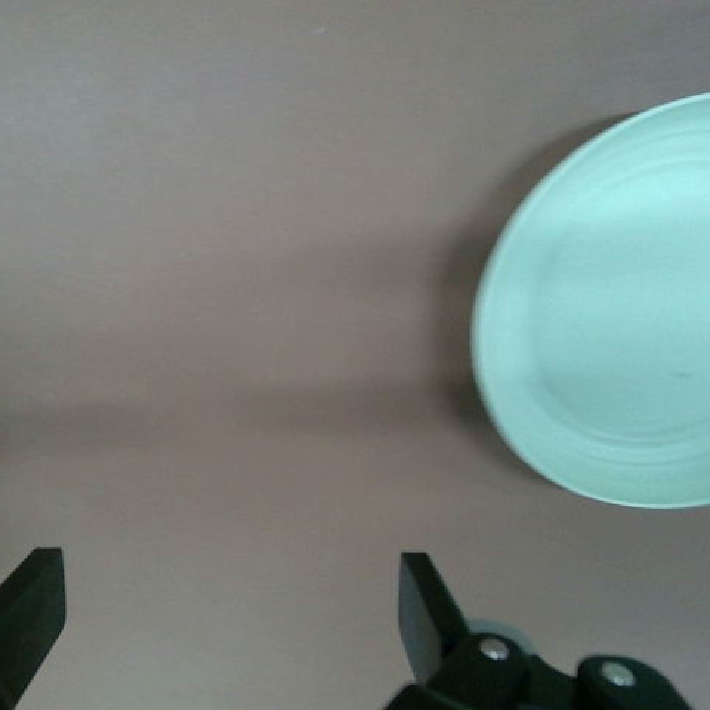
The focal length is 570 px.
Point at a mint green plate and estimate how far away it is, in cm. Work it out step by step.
Position in the image: (607, 329)
Endpoints: (607, 130), (607, 500)
Size in pixels = 500 - 130 = 370 px
True size ≈ 20.8 cm
Depth = focal length × true size / size in pixels = 570 × 20.8 / 370 = 32.0 cm
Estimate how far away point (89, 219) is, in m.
0.336
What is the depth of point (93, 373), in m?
0.365
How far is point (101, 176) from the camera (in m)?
0.328
